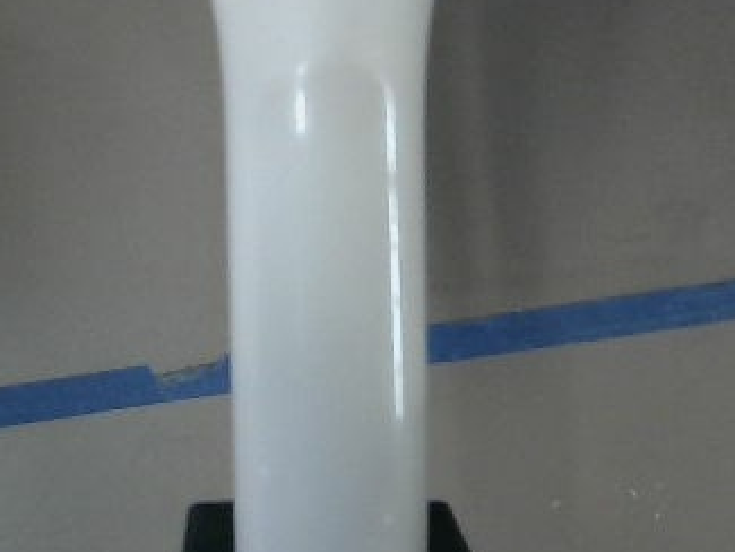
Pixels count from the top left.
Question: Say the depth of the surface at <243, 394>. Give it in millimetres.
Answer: 121

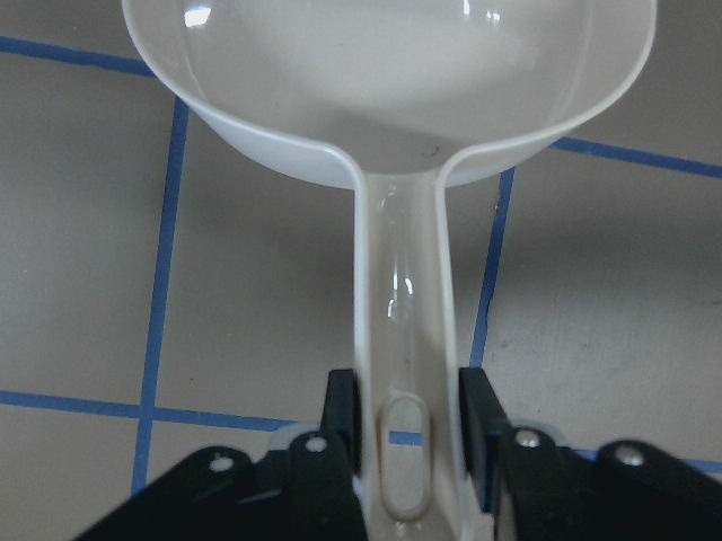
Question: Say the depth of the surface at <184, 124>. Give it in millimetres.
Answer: 364

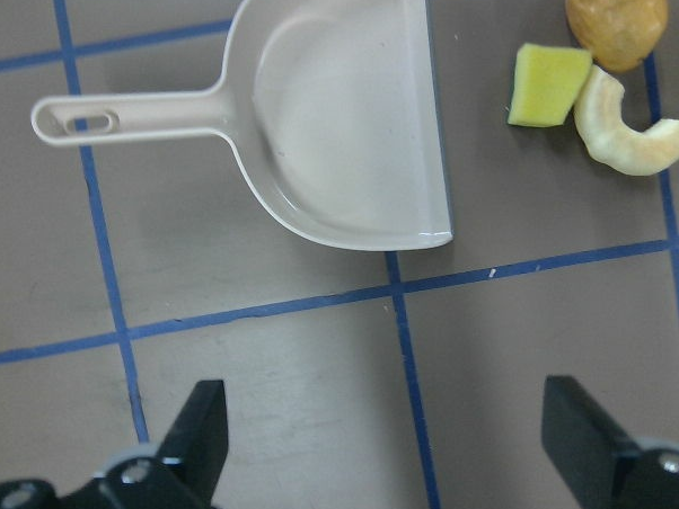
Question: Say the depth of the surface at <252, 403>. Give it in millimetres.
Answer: 457

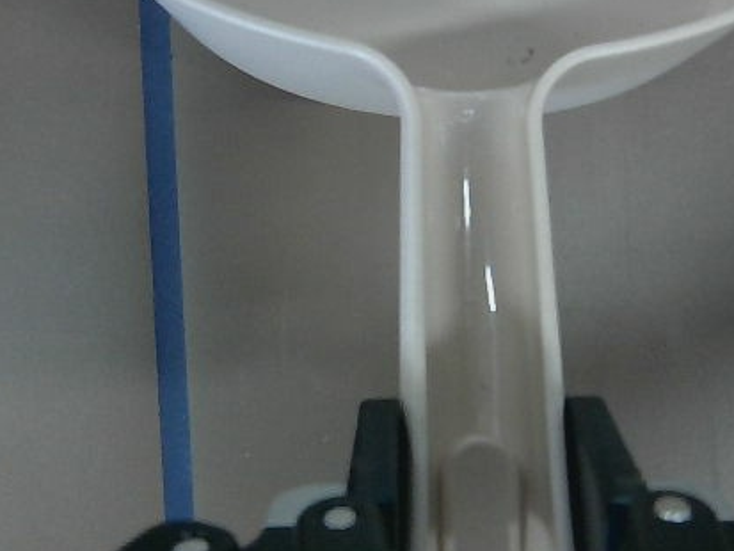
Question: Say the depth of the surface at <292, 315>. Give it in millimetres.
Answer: 287

